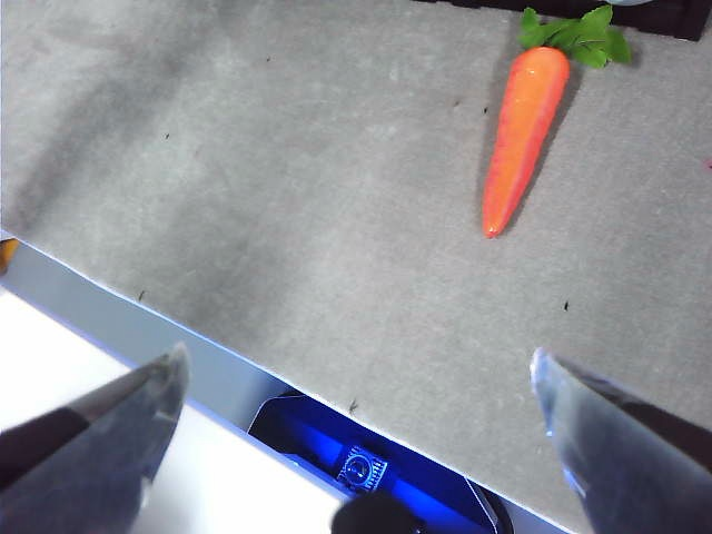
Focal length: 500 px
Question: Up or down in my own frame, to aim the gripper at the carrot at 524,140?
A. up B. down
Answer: A.

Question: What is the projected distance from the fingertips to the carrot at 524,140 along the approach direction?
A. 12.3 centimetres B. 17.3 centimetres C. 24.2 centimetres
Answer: C.

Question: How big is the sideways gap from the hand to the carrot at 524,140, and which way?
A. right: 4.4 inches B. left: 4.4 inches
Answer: A.

